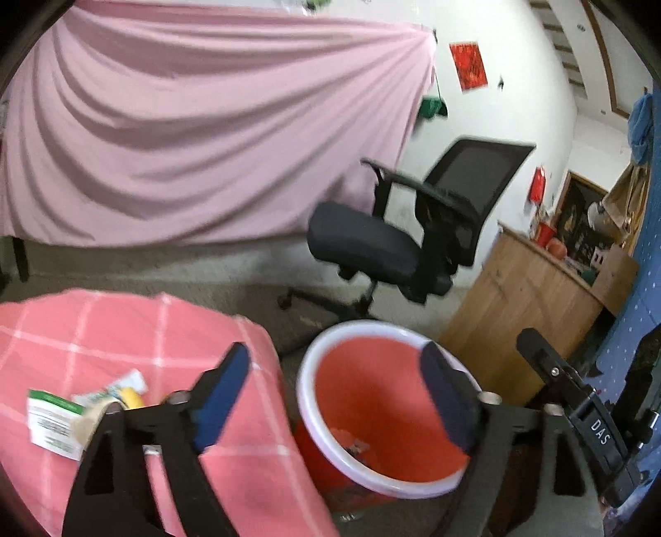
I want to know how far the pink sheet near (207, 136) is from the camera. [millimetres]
Around 698 mm.
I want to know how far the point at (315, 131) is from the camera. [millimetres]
Around 859 mm.
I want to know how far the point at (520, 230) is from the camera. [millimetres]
Around 2188 mm.
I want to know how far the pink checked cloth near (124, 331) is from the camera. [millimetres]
Around 202 mm.
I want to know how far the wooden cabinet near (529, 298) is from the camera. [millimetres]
Around 539 mm.
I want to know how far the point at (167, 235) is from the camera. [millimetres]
Around 790 mm.
